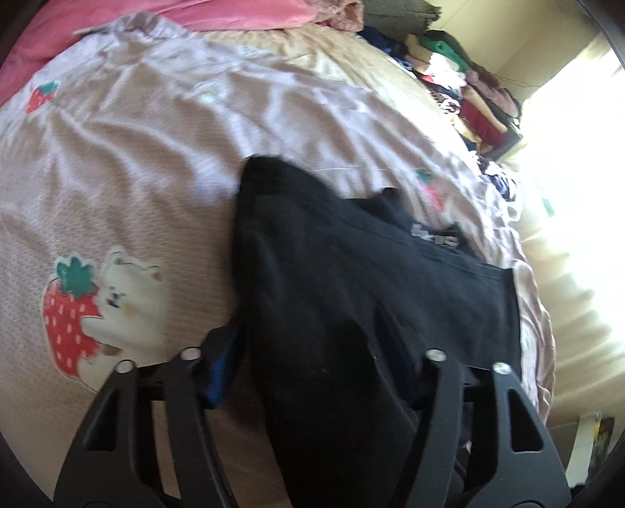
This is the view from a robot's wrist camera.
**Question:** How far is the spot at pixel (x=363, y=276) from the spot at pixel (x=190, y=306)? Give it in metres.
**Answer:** About 0.112 metres.

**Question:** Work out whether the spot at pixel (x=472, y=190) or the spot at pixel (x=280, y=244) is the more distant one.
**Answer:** The spot at pixel (x=472, y=190).

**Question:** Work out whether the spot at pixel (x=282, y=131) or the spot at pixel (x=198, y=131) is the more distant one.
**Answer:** The spot at pixel (x=282, y=131).

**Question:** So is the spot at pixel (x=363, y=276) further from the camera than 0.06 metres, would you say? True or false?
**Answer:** True.

